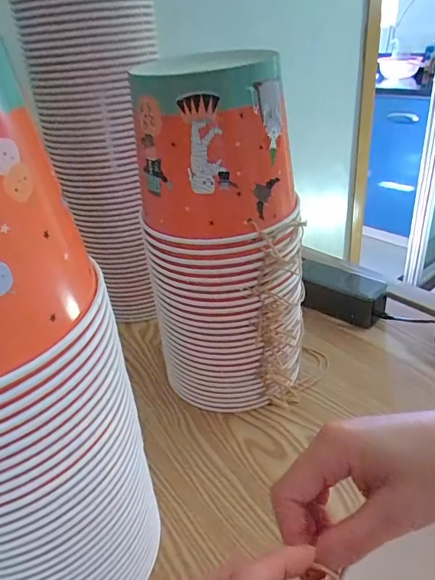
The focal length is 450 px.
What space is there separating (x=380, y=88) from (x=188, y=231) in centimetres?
211.2

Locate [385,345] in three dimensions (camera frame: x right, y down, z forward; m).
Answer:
(0.217, 0.072, 0.583)

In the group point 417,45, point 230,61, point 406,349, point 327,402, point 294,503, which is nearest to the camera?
point 294,503

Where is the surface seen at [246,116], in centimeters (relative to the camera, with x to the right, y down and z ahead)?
(2.2, -13.6, 35.1)

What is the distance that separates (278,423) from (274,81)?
33.7 centimetres

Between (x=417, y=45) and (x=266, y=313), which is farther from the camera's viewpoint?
(x=417, y=45)

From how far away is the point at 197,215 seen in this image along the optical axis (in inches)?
15.15

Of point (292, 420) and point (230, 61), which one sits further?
point (292, 420)

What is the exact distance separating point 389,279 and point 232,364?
2074 mm

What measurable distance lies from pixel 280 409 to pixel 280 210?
22.6 centimetres

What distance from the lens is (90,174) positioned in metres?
0.58

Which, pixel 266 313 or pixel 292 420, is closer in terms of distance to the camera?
pixel 266 313

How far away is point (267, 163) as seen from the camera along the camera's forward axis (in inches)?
14.89

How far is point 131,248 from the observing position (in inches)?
23.66

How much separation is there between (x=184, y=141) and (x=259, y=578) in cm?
29.8

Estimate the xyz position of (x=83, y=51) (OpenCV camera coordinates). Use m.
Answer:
(-0.161, -0.286, 0.539)

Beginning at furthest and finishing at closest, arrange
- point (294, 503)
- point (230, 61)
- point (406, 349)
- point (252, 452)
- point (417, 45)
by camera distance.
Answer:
1. point (417, 45)
2. point (406, 349)
3. point (252, 452)
4. point (230, 61)
5. point (294, 503)

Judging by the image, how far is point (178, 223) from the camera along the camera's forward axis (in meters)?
0.40

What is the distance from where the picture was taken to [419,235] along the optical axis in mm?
2239

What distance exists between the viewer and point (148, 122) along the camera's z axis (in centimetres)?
36.8

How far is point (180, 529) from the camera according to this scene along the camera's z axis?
0.40 metres

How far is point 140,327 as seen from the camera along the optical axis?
646 mm

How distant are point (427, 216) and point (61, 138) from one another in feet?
6.50
